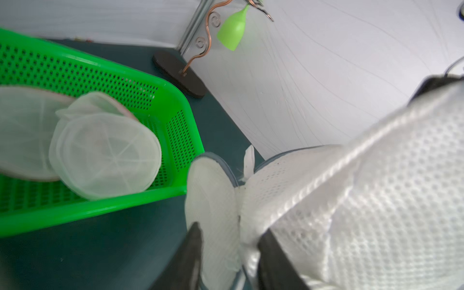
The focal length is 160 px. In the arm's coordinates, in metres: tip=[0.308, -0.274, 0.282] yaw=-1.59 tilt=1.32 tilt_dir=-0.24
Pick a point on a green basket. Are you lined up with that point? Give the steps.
Green basket: pixel (39, 63)
Going straight down, the gripper lands at: (229, 232)
Gap right in the image ≈ -0.228 m
Gap up in the image ≈ 0.231 m
Image right, in the arm's axes = (cos(yaw), sin(yaw)) = (cos(-1.59), sin(-1.59)) = (-0.019, -1.000)
Image up, in the arm's axes = (-sin(yaw), cos(yaw)) = (1.000, -0.019)
Move = gap right × image right + gap up × image up = -0.228 × (-0.019, -1.000) + 0.231 × (1.000, -0.019) = (0.235, 0.224) m
New position = tip + move = (0.308, -0.274) + (0.235, 0.224) = (0.543, -0.050) m
Length of the move = √(0.235² + 0.224²) = 0.325 m
Lined up (within 0.02 m)? 0.325 ≥ 0.02, so no
